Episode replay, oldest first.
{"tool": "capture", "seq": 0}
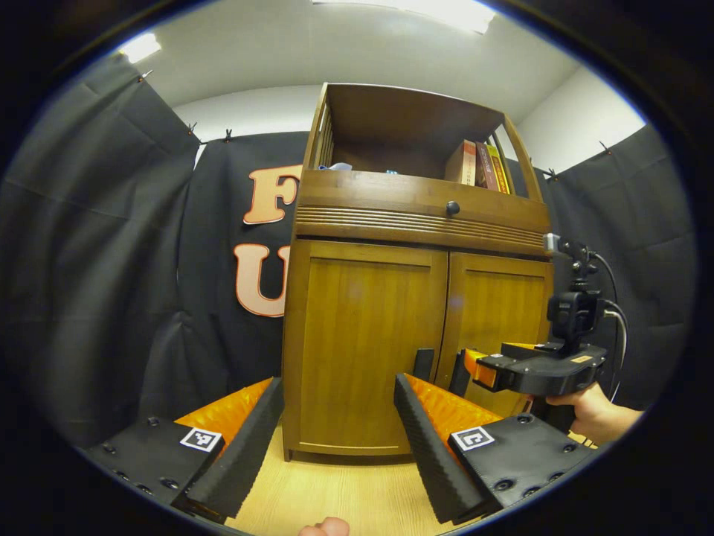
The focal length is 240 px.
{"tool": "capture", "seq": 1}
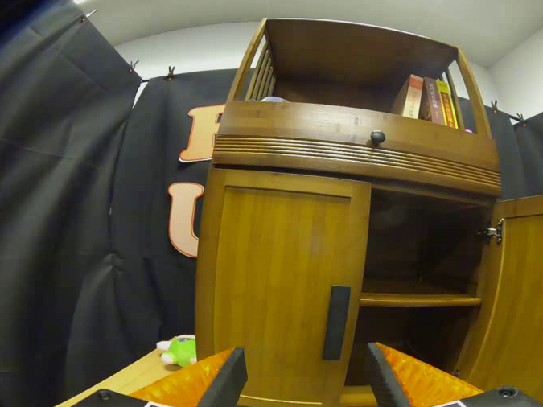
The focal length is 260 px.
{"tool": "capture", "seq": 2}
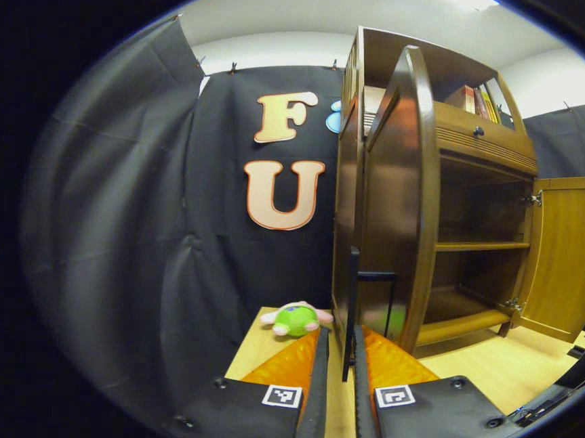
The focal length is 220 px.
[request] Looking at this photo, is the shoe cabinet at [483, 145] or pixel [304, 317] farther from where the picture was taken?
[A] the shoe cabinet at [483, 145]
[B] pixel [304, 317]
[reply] B
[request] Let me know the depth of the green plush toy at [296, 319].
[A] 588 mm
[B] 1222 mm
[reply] A
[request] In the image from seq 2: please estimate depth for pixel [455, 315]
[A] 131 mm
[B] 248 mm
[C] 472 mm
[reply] C
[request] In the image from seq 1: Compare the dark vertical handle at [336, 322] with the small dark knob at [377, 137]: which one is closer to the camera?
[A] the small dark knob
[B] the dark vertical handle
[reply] B
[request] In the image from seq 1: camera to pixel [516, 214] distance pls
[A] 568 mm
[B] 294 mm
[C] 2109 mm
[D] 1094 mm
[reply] B
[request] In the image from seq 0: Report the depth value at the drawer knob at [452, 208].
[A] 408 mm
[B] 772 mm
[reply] A
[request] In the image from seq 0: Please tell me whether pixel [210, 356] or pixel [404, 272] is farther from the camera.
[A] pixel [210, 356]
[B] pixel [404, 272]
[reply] A
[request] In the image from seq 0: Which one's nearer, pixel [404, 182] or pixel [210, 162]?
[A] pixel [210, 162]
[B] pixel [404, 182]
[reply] B
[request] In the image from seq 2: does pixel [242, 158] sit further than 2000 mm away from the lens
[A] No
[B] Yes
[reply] A
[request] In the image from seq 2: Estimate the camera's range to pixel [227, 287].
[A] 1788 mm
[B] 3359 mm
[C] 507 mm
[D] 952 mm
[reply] D
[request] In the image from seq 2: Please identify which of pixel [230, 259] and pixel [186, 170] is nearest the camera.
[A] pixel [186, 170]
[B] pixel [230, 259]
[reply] A
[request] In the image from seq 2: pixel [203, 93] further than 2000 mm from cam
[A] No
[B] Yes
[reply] A
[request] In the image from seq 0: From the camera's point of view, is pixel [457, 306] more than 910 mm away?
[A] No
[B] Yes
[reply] A
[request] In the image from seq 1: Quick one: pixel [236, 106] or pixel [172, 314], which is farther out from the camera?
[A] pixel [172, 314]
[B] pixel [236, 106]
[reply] A
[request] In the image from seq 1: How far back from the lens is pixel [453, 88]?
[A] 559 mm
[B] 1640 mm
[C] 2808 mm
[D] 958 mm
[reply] A
